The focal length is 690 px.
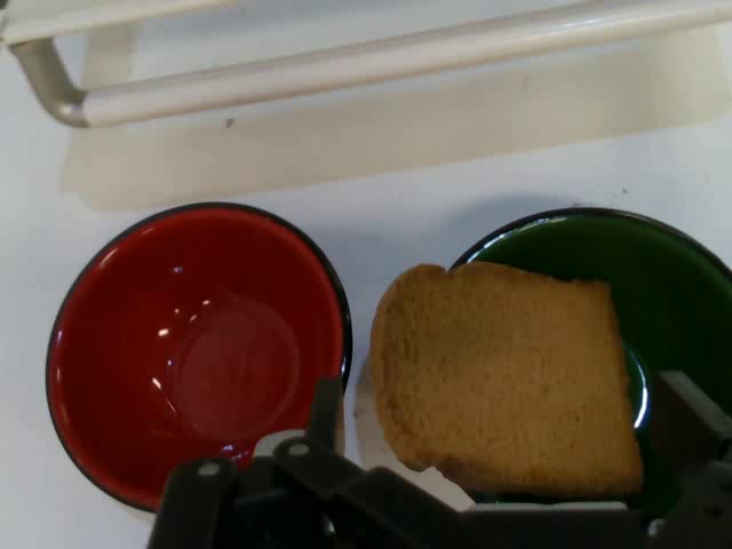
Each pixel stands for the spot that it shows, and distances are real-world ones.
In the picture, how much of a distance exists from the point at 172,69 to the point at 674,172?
329 mm

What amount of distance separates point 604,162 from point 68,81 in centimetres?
29.3

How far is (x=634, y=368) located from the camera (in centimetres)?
36.0

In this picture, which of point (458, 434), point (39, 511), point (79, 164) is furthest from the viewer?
point (79, 164)

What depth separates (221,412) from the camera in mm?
392

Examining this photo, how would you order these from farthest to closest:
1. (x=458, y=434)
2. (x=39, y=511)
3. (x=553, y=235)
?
(x=39, y=511), (x=553, y=235), (x=458, y=434)

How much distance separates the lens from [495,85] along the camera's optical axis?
1.417 feet

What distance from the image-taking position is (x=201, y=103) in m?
0.343

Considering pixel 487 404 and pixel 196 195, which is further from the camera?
pixel 196 195

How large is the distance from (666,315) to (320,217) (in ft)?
0.658

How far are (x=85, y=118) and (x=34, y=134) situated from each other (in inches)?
6.12

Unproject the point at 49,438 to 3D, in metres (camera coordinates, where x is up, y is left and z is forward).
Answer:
(-0.096, 0.185, 0.407)

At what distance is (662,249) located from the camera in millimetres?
325

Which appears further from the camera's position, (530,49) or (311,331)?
(311,331)

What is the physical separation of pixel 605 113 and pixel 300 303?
0.213m

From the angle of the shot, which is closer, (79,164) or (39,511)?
(39,511)

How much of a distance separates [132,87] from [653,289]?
27.6 centimetres

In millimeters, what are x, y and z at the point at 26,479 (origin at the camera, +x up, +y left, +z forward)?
(-119, 195, 401)

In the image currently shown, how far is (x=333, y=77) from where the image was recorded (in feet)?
1.101

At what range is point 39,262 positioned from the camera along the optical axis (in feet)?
1.465

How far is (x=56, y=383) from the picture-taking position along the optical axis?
349mm

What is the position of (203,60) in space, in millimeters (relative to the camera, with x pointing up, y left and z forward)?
(146, 112, 476)

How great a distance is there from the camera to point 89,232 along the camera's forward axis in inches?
17.61
